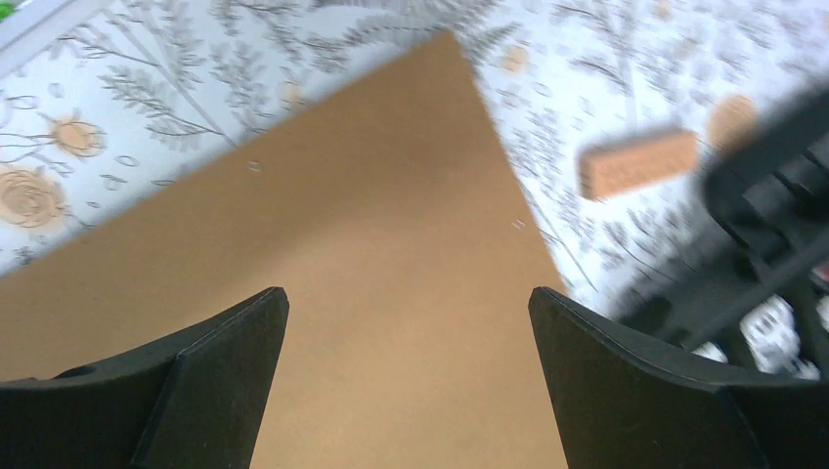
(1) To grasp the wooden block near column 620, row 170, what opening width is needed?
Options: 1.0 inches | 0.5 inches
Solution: 1.0 inches
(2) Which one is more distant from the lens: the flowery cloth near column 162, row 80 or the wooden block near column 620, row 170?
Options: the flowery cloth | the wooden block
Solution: the wooden block
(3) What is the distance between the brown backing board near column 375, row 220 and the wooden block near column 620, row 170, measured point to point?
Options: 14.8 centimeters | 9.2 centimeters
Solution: 14.8 centimeters
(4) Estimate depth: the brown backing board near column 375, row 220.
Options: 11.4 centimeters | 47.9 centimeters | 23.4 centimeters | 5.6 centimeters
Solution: 23.4 centimeters
